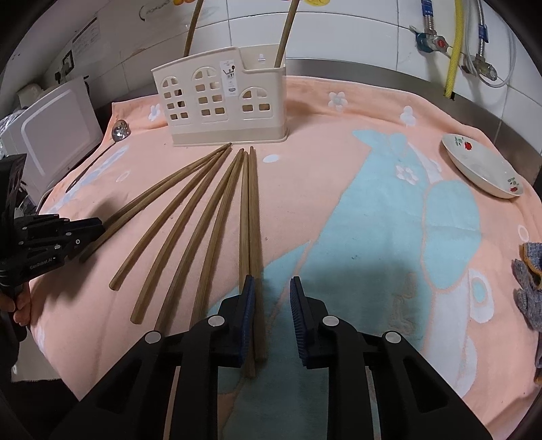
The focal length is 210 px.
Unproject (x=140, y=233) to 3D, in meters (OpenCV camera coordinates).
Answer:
(-0.128, 0.003, 0.178)

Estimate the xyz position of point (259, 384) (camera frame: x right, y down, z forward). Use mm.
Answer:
(-6, 87, 94)

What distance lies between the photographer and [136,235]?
0.176 meters

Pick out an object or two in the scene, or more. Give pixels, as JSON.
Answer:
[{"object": "flowered shallow dish", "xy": [480, 167]}, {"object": "grey cloth", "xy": [528, 290]}]

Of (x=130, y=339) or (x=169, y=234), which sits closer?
(x=130, y=339)

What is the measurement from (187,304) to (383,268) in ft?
0.466

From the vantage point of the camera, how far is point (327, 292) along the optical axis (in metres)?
0.129

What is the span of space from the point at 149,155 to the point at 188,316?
0.969 feet

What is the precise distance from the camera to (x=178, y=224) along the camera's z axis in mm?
173

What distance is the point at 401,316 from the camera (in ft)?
0.360

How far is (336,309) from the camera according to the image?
12.1 centimetres

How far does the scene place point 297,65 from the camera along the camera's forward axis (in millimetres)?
296

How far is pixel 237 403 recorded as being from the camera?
0.086m

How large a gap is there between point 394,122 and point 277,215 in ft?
1.098

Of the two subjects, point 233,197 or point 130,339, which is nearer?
point 130,339

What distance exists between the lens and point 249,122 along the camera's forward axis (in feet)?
0.842

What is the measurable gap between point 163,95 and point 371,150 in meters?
0.317

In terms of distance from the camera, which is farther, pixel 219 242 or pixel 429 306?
pixel 219 242
